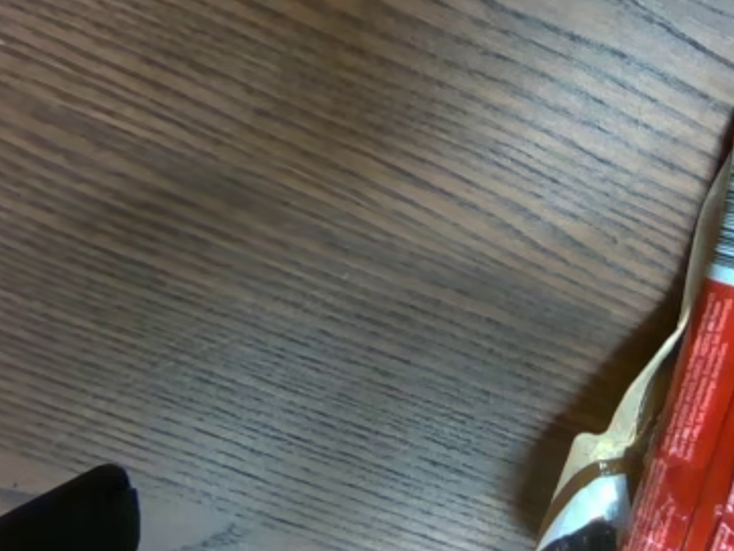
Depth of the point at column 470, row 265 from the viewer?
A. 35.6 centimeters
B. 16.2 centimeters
B
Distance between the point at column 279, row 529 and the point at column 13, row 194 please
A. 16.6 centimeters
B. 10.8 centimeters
B
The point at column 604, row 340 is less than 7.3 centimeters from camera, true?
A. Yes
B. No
B
